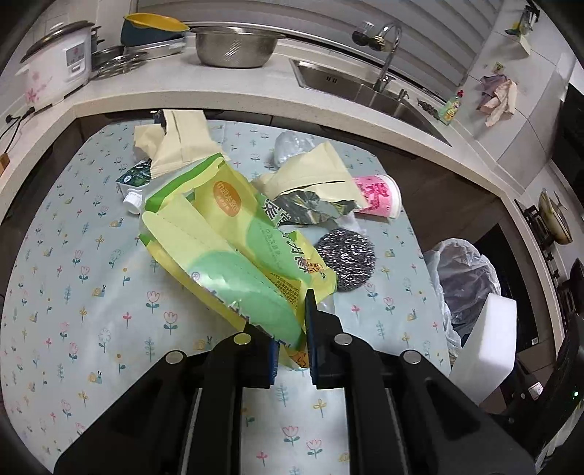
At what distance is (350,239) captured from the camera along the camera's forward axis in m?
0.260

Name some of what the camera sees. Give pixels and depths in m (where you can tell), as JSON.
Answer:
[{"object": "steel scrubber", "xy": [347, 255], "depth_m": 0.246}, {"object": "yellow-green bag", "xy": [233, 251]}]

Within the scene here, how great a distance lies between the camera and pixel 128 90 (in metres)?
0.307

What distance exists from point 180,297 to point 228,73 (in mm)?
518

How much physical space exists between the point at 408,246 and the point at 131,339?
1.301 ft

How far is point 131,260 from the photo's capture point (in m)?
0.210

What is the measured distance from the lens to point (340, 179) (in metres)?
0.259

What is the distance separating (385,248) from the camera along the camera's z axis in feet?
1.031

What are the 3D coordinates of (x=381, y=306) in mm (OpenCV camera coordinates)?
(111, 86, 257)

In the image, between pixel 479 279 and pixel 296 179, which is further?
pixel 479 279

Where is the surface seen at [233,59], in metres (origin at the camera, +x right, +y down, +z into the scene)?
(-0.154, -0.461, 0.436)

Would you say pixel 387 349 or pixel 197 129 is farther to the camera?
pixel 197 129

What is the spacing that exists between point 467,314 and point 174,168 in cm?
65.2

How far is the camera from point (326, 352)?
74 millimetres

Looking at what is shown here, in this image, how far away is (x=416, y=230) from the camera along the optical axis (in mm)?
860

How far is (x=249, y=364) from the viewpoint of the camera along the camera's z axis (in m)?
0.070

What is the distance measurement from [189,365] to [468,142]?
52.32 inches

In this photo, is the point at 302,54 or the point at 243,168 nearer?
the point at 243,168
